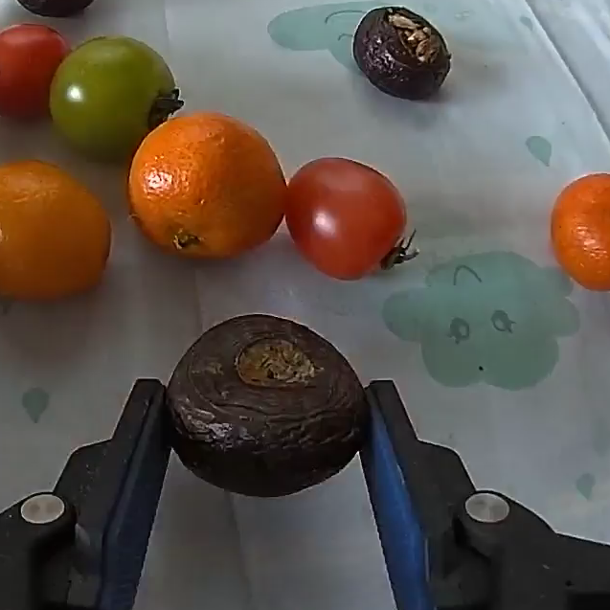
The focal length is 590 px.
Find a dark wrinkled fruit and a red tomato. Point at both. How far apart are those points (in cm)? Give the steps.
Dark wrinkled fruit: at (267, 406), depth ≈ 10.6 cm
Red tomato: at (347, 215), depth ≈ 14.5 cm
Offset across the image ≈ 4.2 cm
Depth offset = 14.5 - 10.6 = 3.9 cm
Straight-line distance = sqrt(offset across the image^2 + depth offset^2) = sqrt(4.2^2 + 3.9^2) = 5.7 cm
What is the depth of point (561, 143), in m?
0.208
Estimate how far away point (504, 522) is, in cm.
7.2
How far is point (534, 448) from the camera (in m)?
0.149
